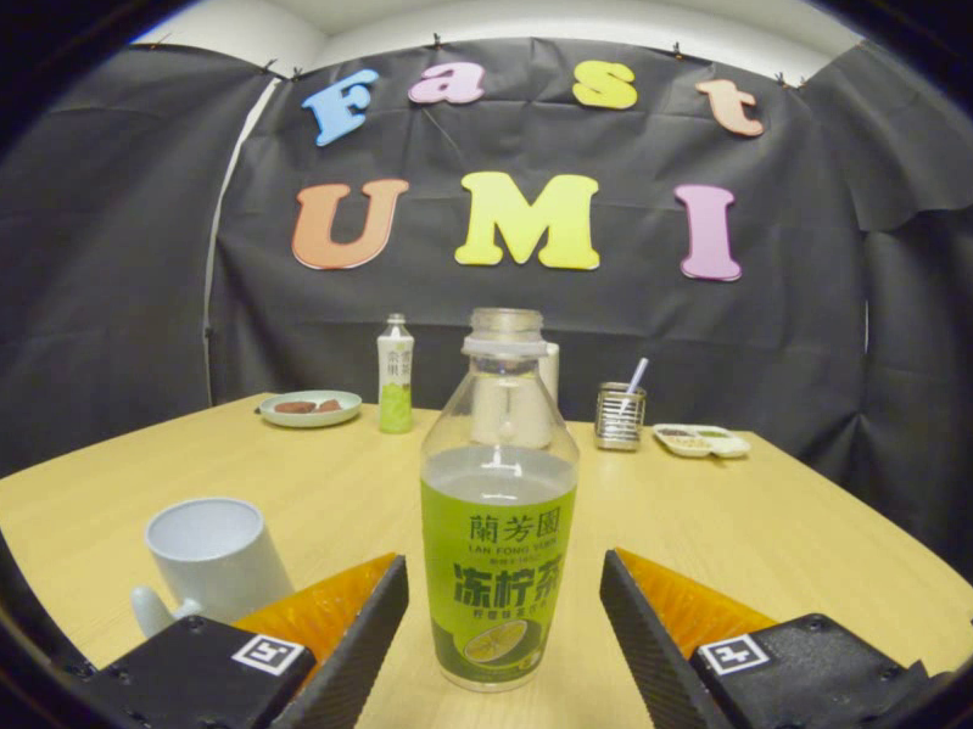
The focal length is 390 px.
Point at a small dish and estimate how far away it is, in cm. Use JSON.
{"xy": [318, 419], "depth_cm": 59.0}
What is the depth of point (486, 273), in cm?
86.2
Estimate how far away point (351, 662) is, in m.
0.07
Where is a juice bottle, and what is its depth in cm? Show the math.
Location: (502, 455)
Edges: (423, 496), (572, 503)
Apparent size = sqrt((572 - 423)**2 + (503 - 496)**2) = 149 px
Actual size ~ 5.2 cm
Depth = focal length * actual size / apparent size = 390 * 5.2 / 149 = 13.6 cm
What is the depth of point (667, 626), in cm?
8.6
